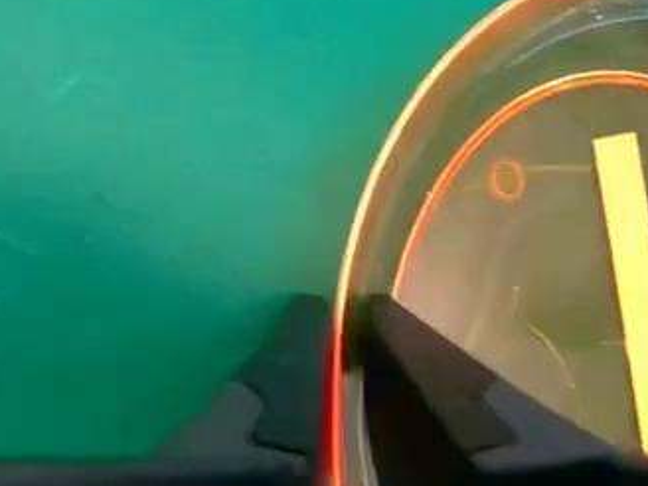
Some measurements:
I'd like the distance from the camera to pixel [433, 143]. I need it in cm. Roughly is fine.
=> About 11 centimeters.
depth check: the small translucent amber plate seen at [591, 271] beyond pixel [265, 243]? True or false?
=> True.
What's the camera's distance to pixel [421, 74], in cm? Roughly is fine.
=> About 11 centimeters.
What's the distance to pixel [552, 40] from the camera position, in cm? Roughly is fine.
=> About 12 centimeters.
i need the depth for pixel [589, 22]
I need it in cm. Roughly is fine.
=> About 12 centimeters.
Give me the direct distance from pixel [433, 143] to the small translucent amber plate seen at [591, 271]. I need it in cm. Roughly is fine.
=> About 5 centimeters.
